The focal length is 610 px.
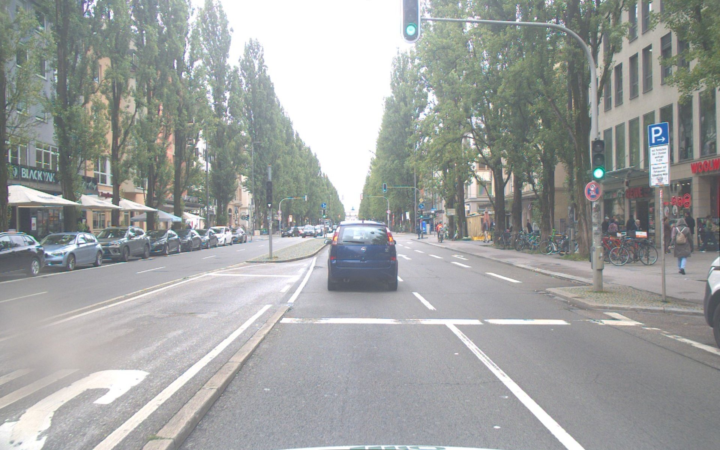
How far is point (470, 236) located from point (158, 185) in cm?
2726

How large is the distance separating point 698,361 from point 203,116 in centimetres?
5393

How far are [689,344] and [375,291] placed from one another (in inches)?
284

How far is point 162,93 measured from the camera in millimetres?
49244

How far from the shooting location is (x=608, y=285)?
14.8 m

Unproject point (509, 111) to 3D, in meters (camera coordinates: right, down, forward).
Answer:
(8.09, -5.87, 34.13)

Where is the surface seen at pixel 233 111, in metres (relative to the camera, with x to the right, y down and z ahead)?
(-15.98, -12.66, 73.11)

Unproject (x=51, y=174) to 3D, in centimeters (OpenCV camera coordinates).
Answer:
(-2102, -296, 4047)

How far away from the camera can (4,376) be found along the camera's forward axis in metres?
5.78

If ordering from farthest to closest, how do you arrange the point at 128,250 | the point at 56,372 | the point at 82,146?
the point at 82,146, the point at 128,250, the point at 56,372

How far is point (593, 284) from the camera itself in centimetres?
1615

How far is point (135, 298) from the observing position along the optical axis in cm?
1224

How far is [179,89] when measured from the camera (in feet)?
161

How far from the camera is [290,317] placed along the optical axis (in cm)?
1007

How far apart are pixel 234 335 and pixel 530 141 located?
2695cm

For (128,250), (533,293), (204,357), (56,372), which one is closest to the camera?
(56,372)

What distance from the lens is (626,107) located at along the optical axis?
37397mm

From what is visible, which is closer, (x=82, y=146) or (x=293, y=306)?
(x=293, y=306)

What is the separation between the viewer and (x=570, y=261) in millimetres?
23567

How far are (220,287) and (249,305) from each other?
3.57 m

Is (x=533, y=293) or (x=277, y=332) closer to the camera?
(x=277, y=332)

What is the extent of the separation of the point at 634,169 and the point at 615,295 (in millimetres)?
26504

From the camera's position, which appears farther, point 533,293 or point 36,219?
point 36,219
